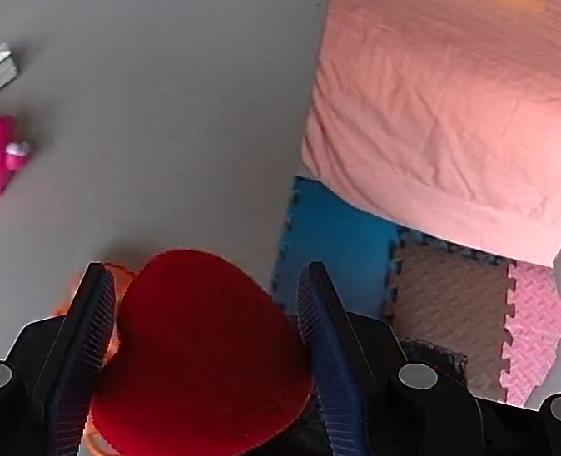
- camera proximity pixel (279, 400) vs pixel (141, 186): pixel (279, 400)
- depth of pixel (559, 70) (millimeters): 777
- nearer to lens (pixel (325, 96) / pixel (172, 291)): pixel (172, 291)
- range to pixel (86, 172) (millimeters): 237
- distance from camera to pixel (102, 319) (millimeters): 103
